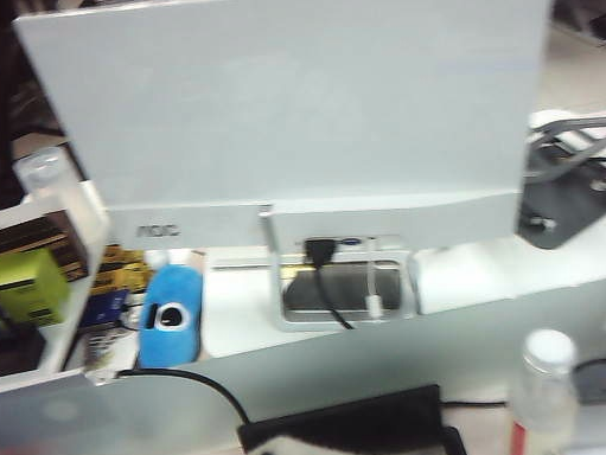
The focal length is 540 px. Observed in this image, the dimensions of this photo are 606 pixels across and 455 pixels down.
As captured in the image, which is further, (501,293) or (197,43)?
(501,293)

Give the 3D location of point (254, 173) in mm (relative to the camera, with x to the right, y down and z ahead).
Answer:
(-58, -65, 656)

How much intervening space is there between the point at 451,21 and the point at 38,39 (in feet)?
1.397

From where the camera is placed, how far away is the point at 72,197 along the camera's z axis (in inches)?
35.23

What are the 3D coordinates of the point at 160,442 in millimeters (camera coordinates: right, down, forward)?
(-170, 258, 649)

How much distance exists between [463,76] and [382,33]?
0.094 m

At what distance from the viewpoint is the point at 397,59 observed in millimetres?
549

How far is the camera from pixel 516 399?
1.634 ft

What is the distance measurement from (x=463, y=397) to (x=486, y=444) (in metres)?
0.064

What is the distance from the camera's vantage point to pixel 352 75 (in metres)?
0.565

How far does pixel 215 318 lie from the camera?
30.38 inches

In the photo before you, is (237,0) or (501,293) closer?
(237,0)

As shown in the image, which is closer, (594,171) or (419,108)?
(419,108)

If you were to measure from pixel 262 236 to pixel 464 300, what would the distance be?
28.8 centimetres

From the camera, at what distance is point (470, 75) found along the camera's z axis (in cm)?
54.9

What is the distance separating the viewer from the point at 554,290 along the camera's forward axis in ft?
1.808

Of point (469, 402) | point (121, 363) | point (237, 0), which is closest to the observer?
point (237, 0)

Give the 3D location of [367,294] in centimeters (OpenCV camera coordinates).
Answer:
(8.8, 9.2, 73.0)

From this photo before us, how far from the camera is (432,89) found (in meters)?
0.563

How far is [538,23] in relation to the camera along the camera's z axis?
0.511m

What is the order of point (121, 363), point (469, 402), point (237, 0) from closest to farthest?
point (237, 0) < point (469, 402) < point (121, 363)

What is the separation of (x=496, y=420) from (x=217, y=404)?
329 mm

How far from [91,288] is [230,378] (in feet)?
1.319
